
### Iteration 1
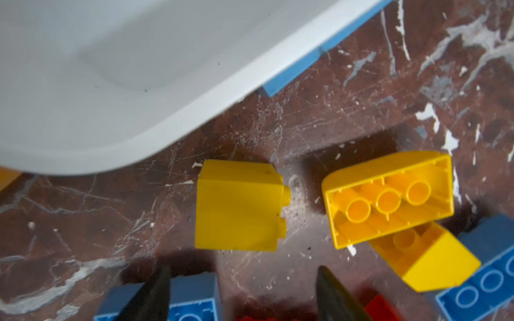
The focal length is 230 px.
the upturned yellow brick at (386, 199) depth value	0.13 m

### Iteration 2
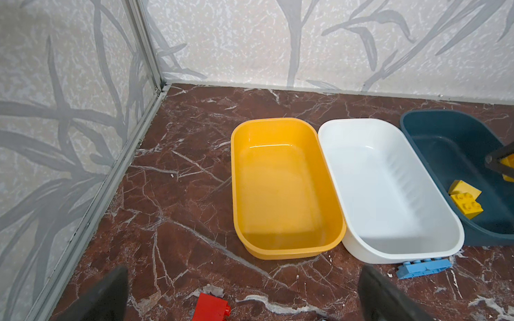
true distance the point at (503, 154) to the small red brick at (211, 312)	0.41 m
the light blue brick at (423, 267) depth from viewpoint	0.35 m
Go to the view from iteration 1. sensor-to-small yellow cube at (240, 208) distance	0.11 m

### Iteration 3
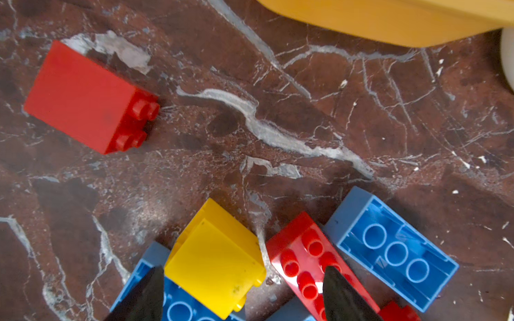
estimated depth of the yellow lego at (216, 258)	0.11 m
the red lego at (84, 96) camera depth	0.09 m
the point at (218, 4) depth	0.12 m
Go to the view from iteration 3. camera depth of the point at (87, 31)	0.12 m

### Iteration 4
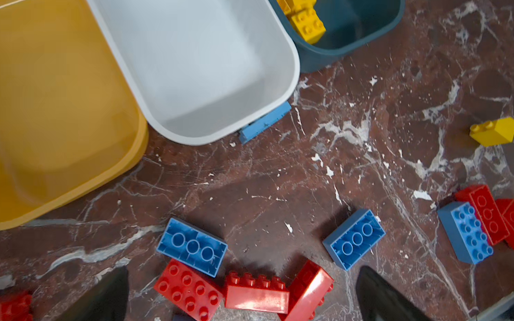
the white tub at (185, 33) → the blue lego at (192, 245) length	0.23 m
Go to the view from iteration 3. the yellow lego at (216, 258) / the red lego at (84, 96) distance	0.09 m

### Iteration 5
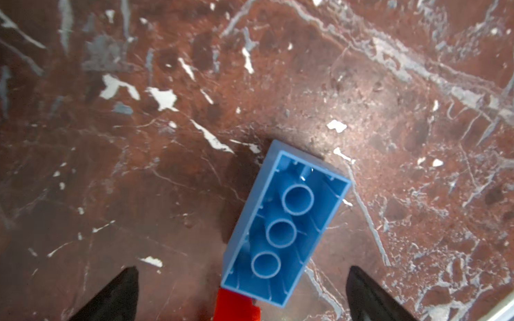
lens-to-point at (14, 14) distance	0.09 m
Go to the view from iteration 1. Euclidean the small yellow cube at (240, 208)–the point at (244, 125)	0.04 m
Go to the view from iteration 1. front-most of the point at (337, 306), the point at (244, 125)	the point at (337, 306)

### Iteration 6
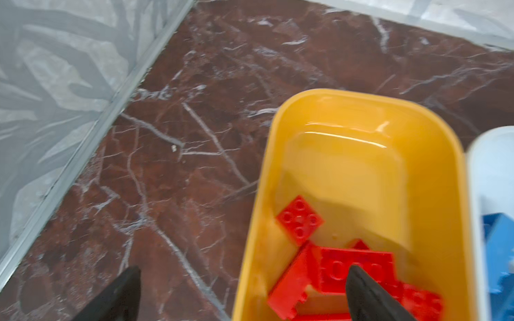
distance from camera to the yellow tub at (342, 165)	0.27 m
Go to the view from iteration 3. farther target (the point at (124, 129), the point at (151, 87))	the point at (151, 87)
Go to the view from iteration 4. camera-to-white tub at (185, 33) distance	0.28 m
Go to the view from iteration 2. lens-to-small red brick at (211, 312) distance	0.30 m
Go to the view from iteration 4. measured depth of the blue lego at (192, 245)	0.24 m
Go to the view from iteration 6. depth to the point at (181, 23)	0.36 m
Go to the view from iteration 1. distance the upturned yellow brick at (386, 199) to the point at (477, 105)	0.08 m
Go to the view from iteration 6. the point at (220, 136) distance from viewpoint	0.29 m
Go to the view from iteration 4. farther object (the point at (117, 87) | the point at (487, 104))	the point at (487, 104)
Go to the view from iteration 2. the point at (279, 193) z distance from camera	0.44 m
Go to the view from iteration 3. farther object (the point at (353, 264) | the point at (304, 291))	the point at (353, 264)
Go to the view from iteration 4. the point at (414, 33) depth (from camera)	0.36 m
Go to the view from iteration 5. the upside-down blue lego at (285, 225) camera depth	0.11 m
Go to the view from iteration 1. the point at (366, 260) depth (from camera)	0.16 m
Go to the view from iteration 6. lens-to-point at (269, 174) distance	0.21 m
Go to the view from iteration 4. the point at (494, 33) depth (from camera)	0.40 m
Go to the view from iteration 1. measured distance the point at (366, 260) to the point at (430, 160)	0.07 m
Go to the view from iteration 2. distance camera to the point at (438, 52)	0.57 m
